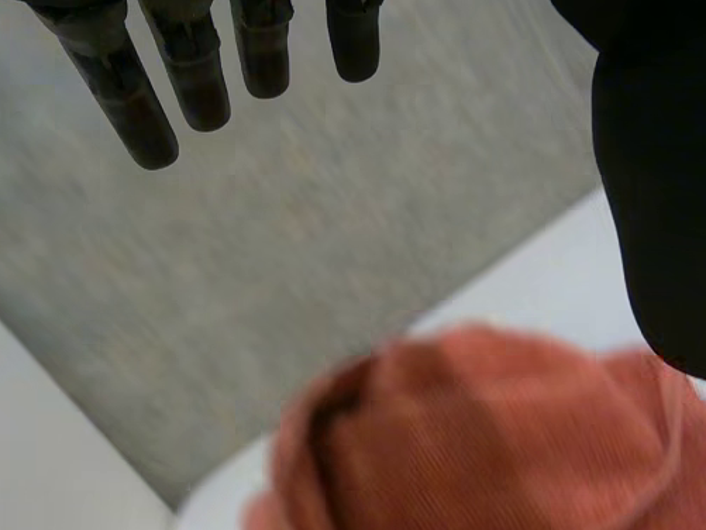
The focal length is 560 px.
**Please report the distance between the lens and the spot at 345,147.**
531 mm.

**Looking at this photo, what's the depth of the spot at 34,76?**
472 mm.

**Find the distance between the spot at 512,114 and the camera.**
563 mm.

**The spot at 491,223 or the spot at 20,305: which one is farther away from the camera?**
The spot at 491,223.

